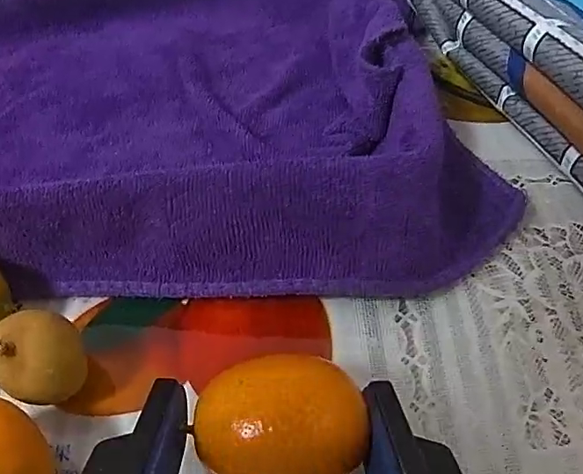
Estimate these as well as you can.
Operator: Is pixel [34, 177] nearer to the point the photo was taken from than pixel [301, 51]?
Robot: Yes.
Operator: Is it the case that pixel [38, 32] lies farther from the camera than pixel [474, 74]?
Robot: Yes.
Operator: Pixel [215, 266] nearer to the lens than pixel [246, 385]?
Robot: No.
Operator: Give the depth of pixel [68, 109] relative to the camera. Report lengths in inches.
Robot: 9.1
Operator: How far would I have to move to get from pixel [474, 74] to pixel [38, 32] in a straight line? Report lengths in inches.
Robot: 10.0
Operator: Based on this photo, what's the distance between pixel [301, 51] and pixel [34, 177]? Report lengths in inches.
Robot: 5.3
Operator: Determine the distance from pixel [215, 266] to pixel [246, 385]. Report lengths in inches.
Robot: 2.0
